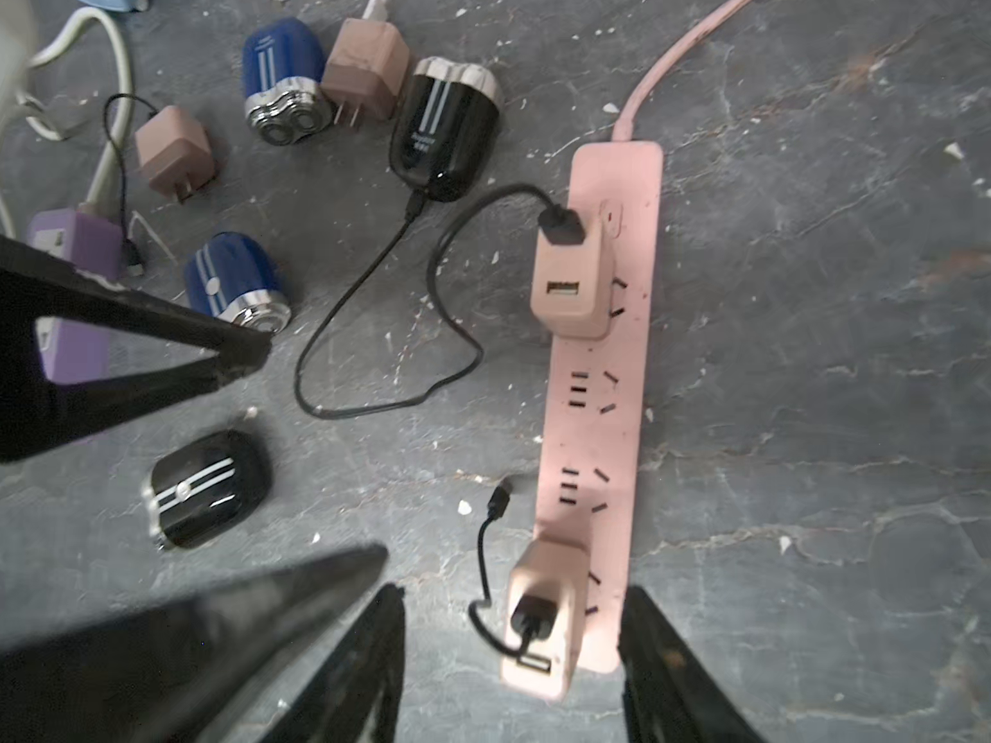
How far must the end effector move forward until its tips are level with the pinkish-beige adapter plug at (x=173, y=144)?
About 10.2 in along the axis.
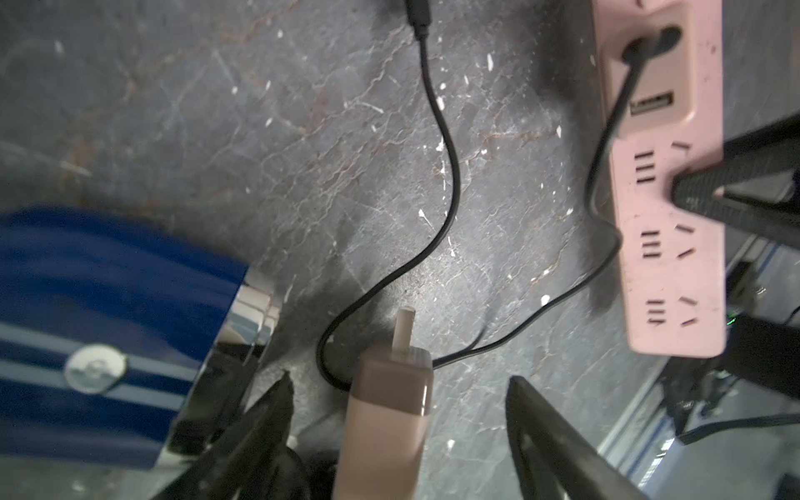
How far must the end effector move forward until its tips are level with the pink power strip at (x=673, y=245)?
About 2.9 in along the axis.
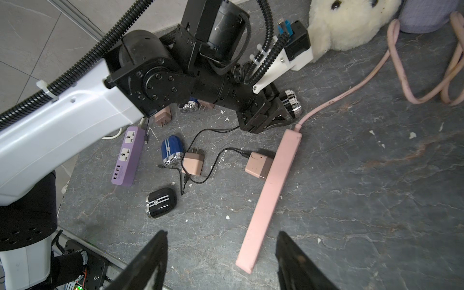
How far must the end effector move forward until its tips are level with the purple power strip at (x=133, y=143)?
About 13.5 in along the axis.
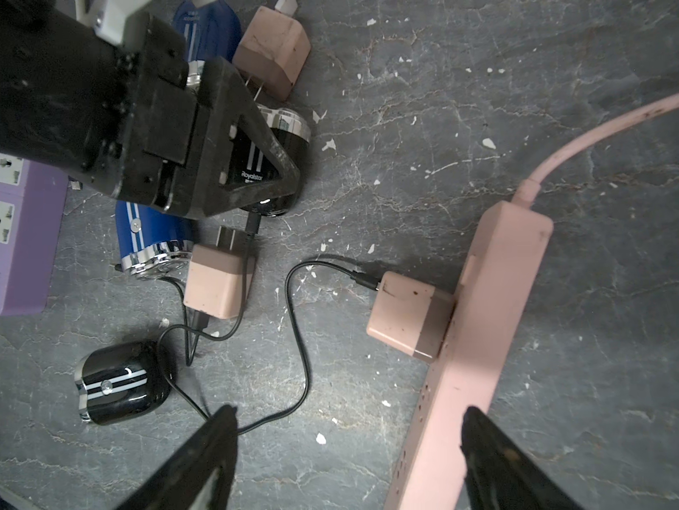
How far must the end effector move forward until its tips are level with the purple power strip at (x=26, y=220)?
About 6.9 in along the axis.
